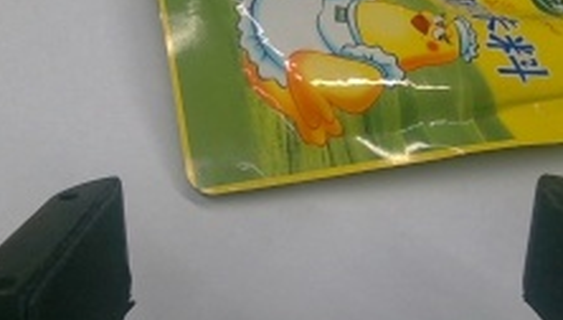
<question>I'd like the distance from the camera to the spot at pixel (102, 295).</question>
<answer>85 mm</answer>
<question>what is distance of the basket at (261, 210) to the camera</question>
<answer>I can't tell, because I don't see any basket.</answer>
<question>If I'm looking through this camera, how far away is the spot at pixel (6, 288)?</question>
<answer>62 mm</answer>
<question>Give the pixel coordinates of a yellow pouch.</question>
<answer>(399, 36)</answer>
